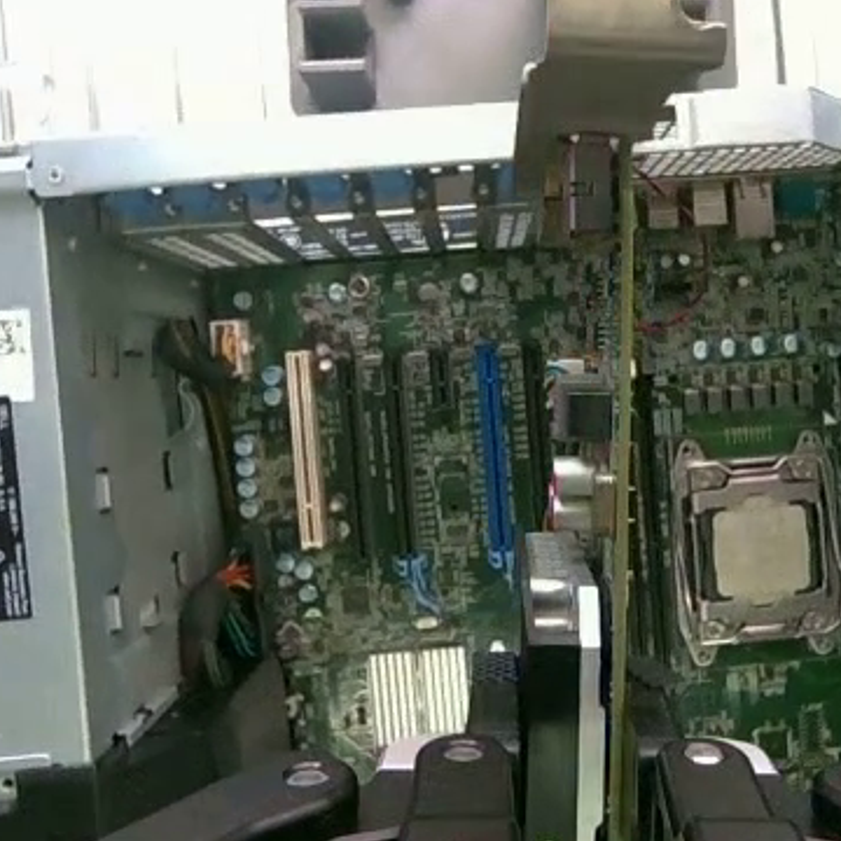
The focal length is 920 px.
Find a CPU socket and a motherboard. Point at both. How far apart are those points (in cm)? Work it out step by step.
CPU socket: pixel (755, 559), depth ≈ 41.2 cm
Motherboard: pixel (402, 381), depth ≈ 40.9 cm
Offset in the image plane ≈ 17.7 cm
Depth offset = 41.2 - 40.9 = 0.3 cm
Distance = √(offset in the image plane² + depth offset²) = √(17.7² + 0.3²) = 17.7 cm
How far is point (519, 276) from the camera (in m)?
0.414
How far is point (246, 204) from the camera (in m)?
0.300
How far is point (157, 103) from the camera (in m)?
0.425
